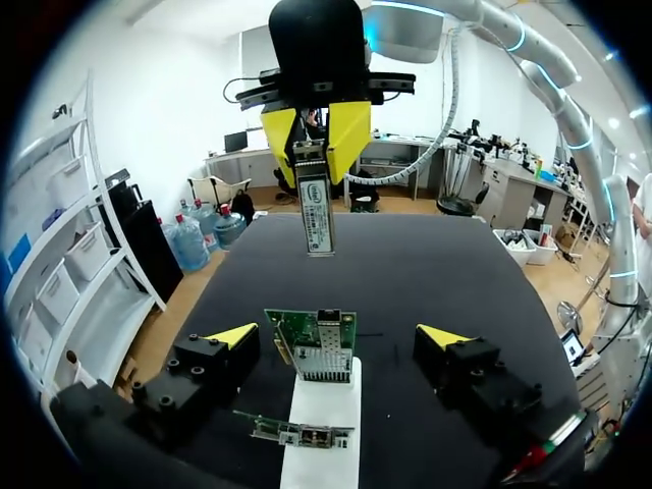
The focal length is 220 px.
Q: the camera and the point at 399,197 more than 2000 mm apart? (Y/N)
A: Y
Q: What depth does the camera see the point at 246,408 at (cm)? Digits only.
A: 19.3
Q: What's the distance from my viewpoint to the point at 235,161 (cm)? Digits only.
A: 282.7
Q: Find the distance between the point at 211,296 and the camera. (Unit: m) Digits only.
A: 0.347
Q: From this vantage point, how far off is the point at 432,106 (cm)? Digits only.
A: 212.7
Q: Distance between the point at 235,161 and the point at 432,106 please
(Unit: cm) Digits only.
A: 291.5
